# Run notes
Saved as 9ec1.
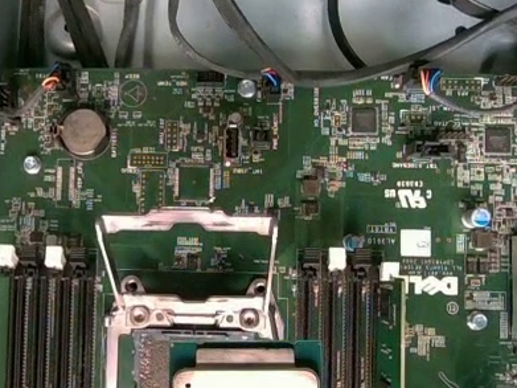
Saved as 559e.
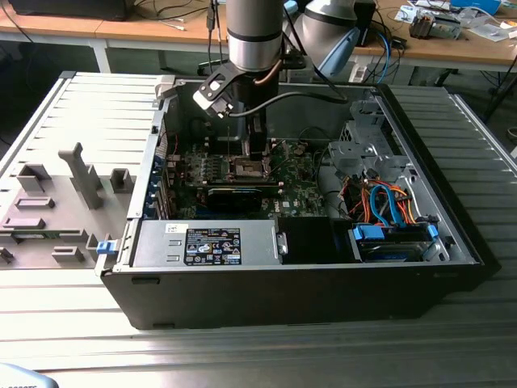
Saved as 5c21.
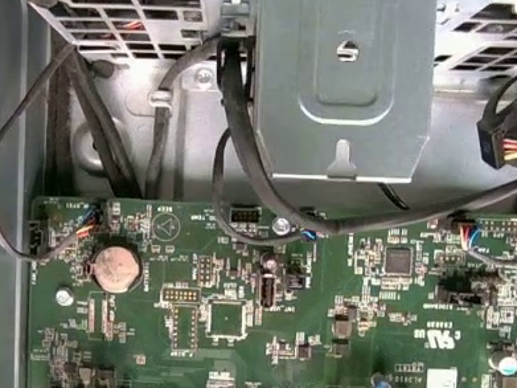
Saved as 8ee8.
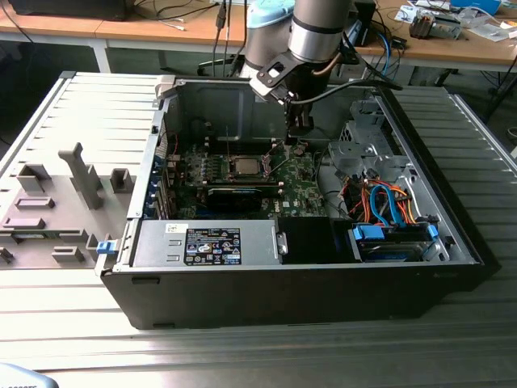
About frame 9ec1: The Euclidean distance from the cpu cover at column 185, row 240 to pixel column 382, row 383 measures 100 millimeters.
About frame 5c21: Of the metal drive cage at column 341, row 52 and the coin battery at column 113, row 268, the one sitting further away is the coin battery.
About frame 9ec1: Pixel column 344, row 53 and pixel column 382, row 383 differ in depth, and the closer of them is pixel column 382, row 383.
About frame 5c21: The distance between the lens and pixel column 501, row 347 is 235 millimeters.
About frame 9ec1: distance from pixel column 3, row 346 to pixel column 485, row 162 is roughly 225 millimeters
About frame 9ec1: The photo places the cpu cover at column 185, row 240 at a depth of 226 millimeters.
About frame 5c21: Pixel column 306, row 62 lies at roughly 148 millimeters from the camera.
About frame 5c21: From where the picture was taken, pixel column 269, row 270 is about 219 millimeters away.
